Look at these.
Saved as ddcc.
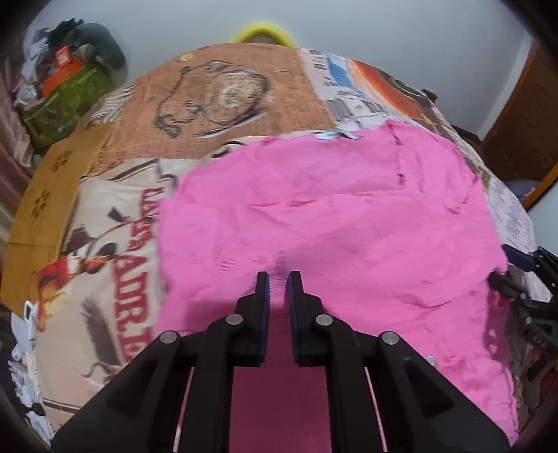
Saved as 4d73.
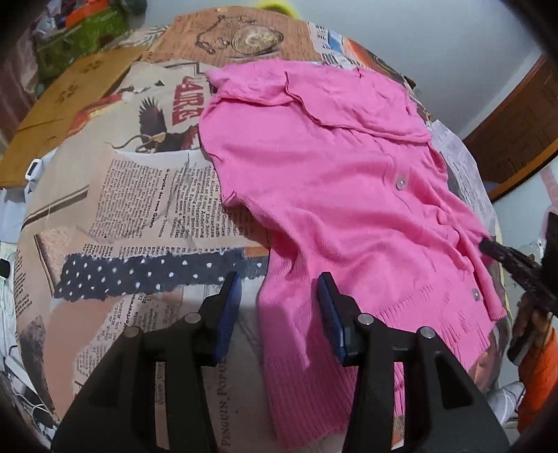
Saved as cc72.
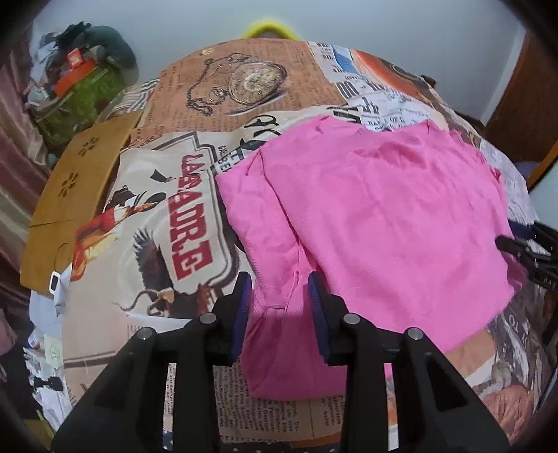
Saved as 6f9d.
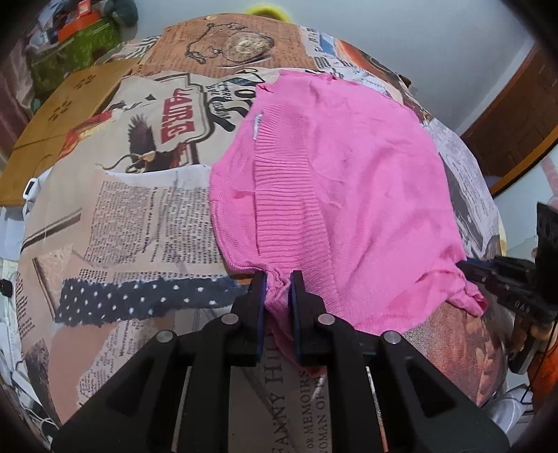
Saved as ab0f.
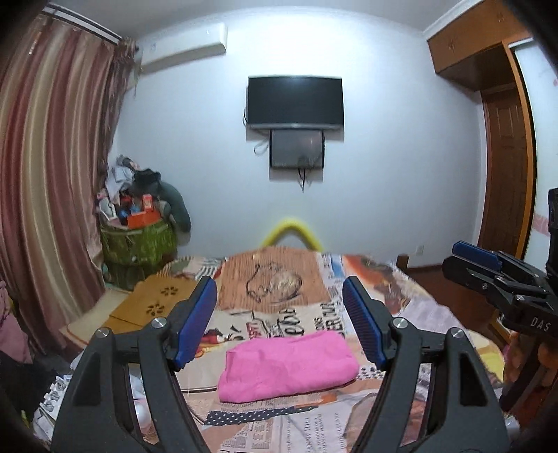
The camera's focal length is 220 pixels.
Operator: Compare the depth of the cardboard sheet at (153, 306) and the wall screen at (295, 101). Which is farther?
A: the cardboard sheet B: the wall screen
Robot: B: the wall screen
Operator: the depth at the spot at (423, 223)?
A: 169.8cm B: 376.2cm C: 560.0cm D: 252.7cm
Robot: A: 169.8cm
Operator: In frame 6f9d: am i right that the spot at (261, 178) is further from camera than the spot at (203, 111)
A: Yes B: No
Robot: B: No
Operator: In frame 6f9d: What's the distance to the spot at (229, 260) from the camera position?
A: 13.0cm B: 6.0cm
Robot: A: 13.0cm
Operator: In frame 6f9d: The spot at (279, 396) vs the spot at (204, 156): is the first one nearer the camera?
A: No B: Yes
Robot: B: Yes
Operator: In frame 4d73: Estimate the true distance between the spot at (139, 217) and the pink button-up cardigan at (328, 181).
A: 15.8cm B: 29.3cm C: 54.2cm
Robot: A: 15.8cm
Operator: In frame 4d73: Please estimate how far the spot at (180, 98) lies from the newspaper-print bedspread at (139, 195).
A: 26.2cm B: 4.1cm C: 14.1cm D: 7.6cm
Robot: C: 14.1cm
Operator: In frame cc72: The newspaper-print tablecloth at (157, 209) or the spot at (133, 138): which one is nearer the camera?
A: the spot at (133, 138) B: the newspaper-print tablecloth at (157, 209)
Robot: B: the newspaper-print tablecloth at (157, 209)
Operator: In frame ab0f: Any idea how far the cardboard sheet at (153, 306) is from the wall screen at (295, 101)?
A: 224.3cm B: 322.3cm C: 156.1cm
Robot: C: 156.1cm
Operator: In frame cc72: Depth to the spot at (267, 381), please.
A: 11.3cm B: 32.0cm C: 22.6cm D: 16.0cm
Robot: A: 11.3cm
